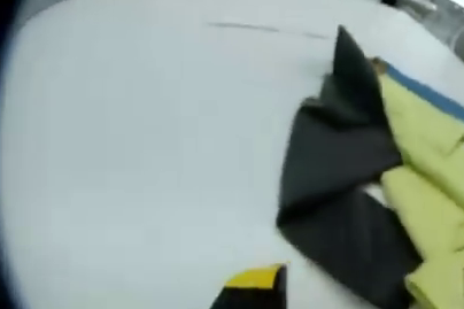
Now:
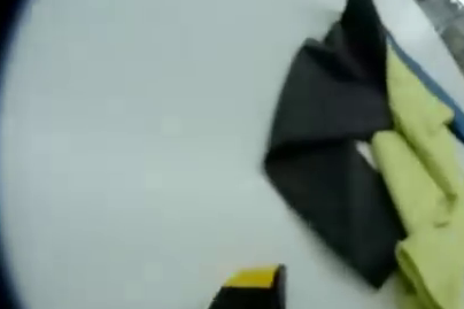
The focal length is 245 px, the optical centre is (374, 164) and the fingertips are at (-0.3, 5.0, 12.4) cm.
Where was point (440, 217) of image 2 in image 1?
[463, 239]
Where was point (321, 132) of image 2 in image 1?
[329, 184]
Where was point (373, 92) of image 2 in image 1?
[377, 132]
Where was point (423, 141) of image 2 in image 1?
[434, 166]
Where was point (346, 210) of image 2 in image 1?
[359, 253]
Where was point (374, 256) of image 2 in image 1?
[391, 291]
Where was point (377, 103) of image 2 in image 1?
[382, 142]
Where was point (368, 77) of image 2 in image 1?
[368, 119]
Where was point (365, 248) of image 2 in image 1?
[381, 286]
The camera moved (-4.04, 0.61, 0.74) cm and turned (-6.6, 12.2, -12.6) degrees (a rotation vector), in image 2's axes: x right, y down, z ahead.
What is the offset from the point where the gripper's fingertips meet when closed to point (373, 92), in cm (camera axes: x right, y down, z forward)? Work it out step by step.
Same point in image 1: (377, 132)
Lens distortion: small
Corrected for the turn = (377, 132) rotated by (6.6, -12.2, 12.6) degrees = (334, 98)
Shift in x = 334 − 373 = -39 px
Pixels from centre = 334 − 374 = -40 px
Depth = (focal length × move right − pixels from centre × move ahead) / shift = (245 × (-4.04) − (-40) × 0.74) / (-39) = (-989.8 − (-29.6)) / (-39) = -960.2 / (-39) = 24.6 cm
Right of the camera ≈ -0.1 cm
Down from the camera ≈ -7.5 cm
From the fingertips = (right, down, depth) − fingertips = (-0.1, -7.5, 24.6) − (-0.3, 5.0, 12.4) = (0.2, -12.5, 12.2) cm
Is that point where the fingertips would close? no
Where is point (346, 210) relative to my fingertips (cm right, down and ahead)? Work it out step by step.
Same point in image 1: (359, 253)
Lens distortion: small
Corrected for the turn = (359, 253) rotated by (6.6, -12.2, 12.6) degrees = (290, 214)
Shift in x = 290 − 346 = -56 px
Pixels from centre = 290 − 374 = -84 px
Depth = (focal length × move right − pixels from centre × move ahead) / shift = (245 × (-4.04) − (-84) × 0.74) / (-56) = (-989.8 − (-62.16)) / (-56) = -927.64 / (-56) = 16.6 cm
Right of the camera = (x − centre x) × depth / focal length = (346 − 374) × 16.6 / 245 = -1.9 cm
Down from the camera = (y − centre y) × depth / focal length = (210 − 164) × 16.6 / 245 = 3.1 cm
From the fingertips = (right, down, depth) − fingertips = (-1.9, 3.1, 16.6) − (-0.3, 5.0, 12.4) = (-1.6, -1.9, 4.2) cm
Is that point where the fingertips would close? no
